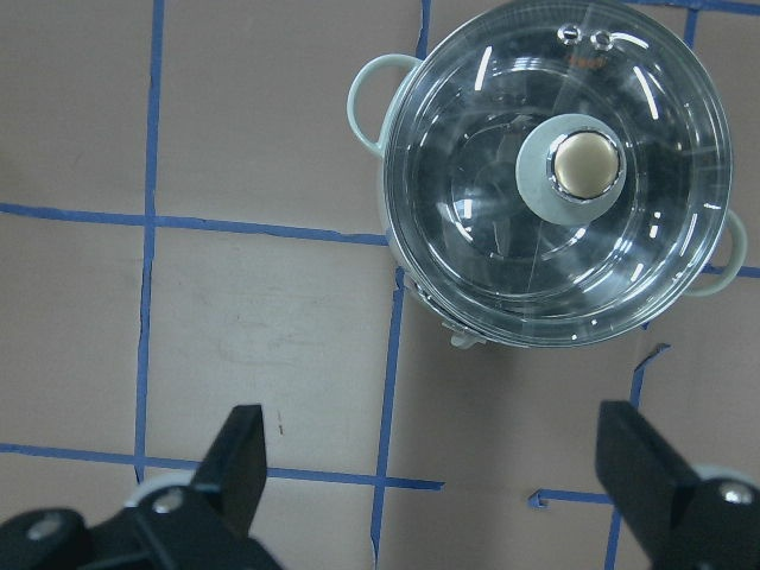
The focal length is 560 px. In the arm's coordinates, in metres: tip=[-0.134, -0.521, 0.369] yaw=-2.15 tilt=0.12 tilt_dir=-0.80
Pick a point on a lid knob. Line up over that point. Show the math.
Lid knob: pixel (587, 160)
Going straight down, the gripper lands at: (401, 289)
Offset right in the picture ≈ 0.103 m
Offset up in the picture ≈ 0.093 m
Picture right, in the arm's axes = (cos(yaw), sin(yaw)) = (cos(-2.15), sin(-2.15)) = (-0.547, -0.837)
Picture up, in the arm's axes = (-sin(yaw), cos(yaw)) = (0.837, -0.547)
Move = offset right * picture right + offset up * picture up = 0.103 * (-0.547, -0.837) + 0.093 * (0.837, -0.547) = (0.021, -0.137) m
New position = tip + move = (-0.134, -0.521) + (0.021, -0.137) = (-0.113, -0.658) m
Distance to move = sqrt(0.021^2 + (-0.137)^2) = 0.139 m
Lined up already (within 0.02 m)? 0.139 >= 0.02, so no
